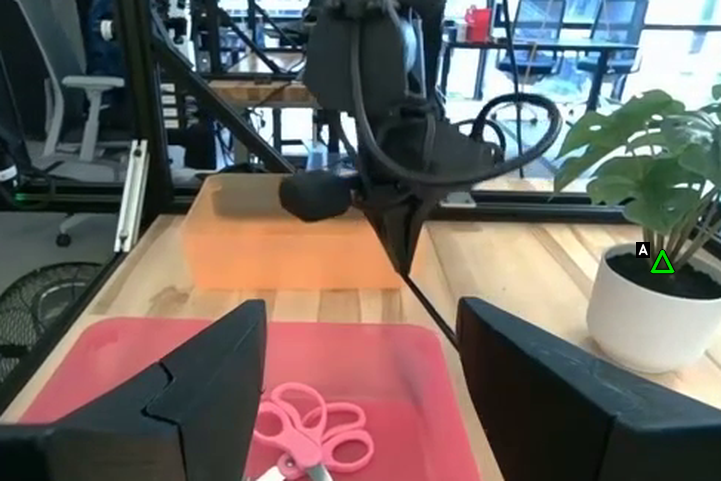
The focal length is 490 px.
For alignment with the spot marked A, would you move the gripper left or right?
Right.
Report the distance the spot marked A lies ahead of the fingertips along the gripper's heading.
Roughly 261mm.
